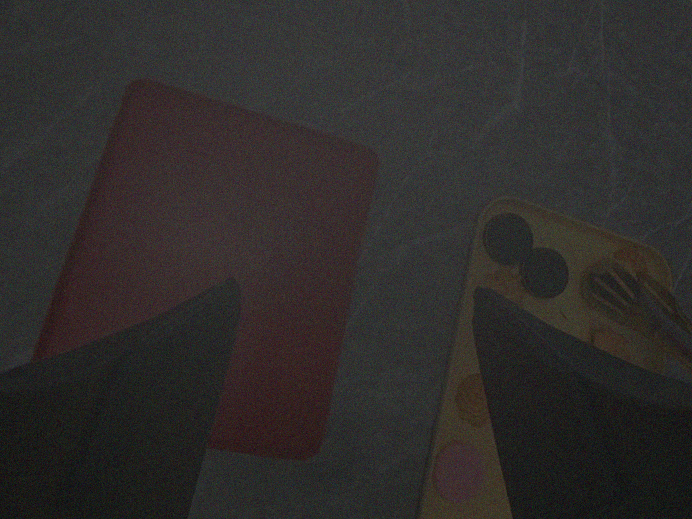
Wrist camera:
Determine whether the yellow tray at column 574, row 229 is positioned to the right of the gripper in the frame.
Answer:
yes
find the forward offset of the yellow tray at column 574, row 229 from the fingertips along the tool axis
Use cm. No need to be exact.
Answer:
21
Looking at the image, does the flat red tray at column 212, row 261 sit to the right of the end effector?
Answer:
no
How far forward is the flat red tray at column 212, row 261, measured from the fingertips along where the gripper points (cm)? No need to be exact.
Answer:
12
